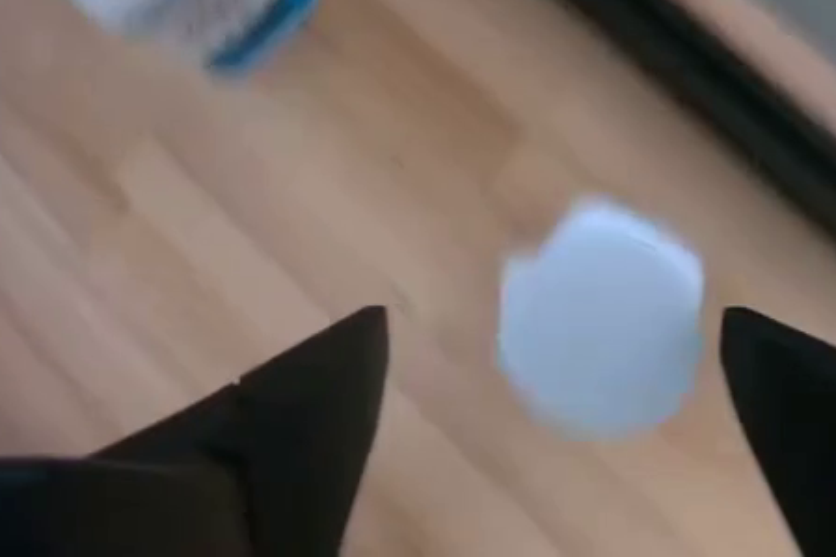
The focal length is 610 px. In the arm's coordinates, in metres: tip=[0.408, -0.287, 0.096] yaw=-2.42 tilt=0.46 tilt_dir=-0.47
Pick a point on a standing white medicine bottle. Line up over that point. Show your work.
Standing white medicine bottle: pixel (602, 319)
Spot straight below the gripper: (566, 322)
Gap right in the image ≈ 0.007 m
Gap up in the image ≈ 0.000 m
Image right, in the arm's axes = (cos(yaw), sin(yaw)) = (cos(-2.42), sin(-2.42)) = (-0.751, -0.661)
Image up, in the arm's axes = (-sin(yaw), cos(yaw)) = (0.661, -0.751)
Move = gap right * image right + gap up * image up = 0.007 * (-0.751, -0.661) + 0.000 * (0.661, -0.751) = (-0.005, -0.005) m
Goal = tip + move = (0.408, -0.287) + (-0.005, -0.005) = (0.403, -0.292) m
Length of the move = sqrt((-0.005)^2 + (-0.005)^2) = 0.007 m
Already lined up (within 0.02 m)? 0.007 < 0.02, so yes
